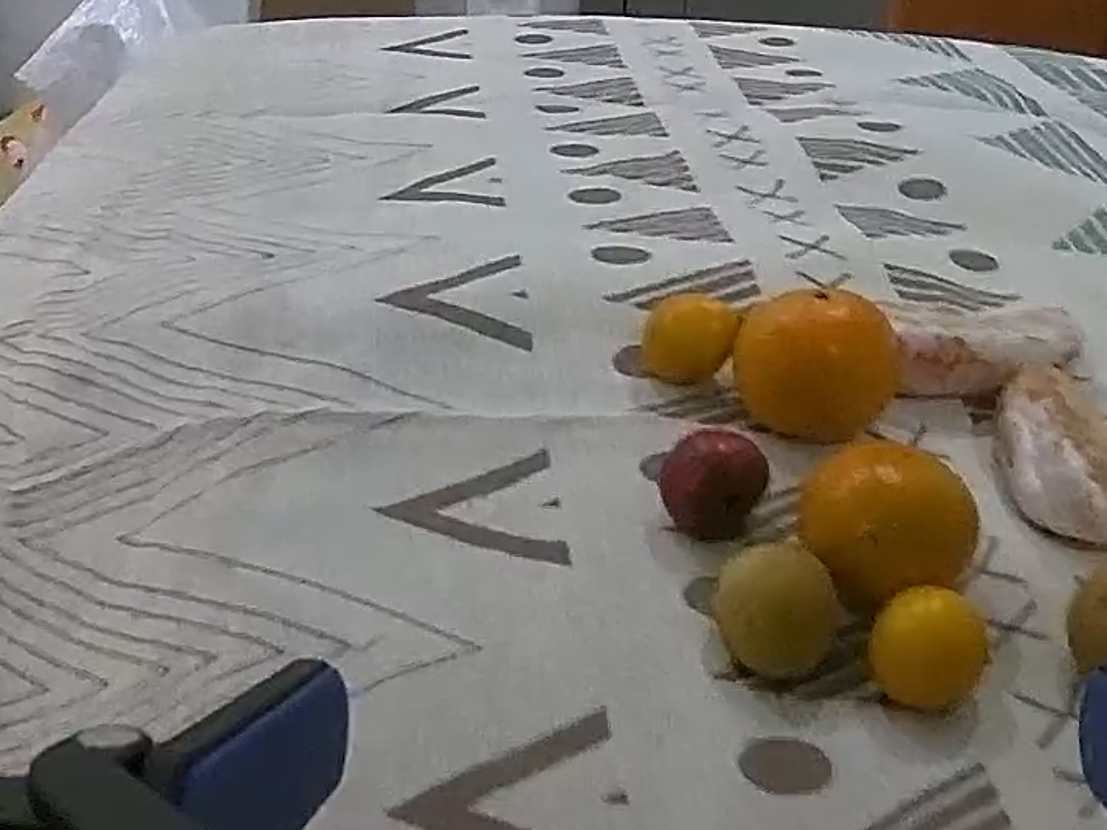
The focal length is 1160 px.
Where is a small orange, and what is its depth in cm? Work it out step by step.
Location: (889, 522)
Edge pixels: (829, 568), (952, 471)
Apparent size = √((952 − 829)² + (568 − 471)²) = 157 px
Physical size ≈ 3.4 cm
Depth = focal length × physical size ÷ apparent size = 1160 × 3.4 ÷ 157 = 25.1 cm
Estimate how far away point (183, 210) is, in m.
0.36
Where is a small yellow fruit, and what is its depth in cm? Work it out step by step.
Location: (932, 639)
Edge pixels: (928, 587), (928, 711)
Apparent size = 711 − 587 = 124 px
Physical size ≈ 2.5 cm
Depth = focal length × physical size ÷ apparent size = 1160 × 2.5 ÷ 124 = 23.4 cm
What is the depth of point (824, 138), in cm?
44.6
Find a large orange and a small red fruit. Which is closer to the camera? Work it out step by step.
Large orange: at (811, 360), depth ≈ 28.8 cm
Small red fruit: at (717, 472), depth ≈ 25.8 cm
Compare the depths: 25.8 < 28.8
Closer to the camera: small red fruit
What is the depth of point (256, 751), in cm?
11.0
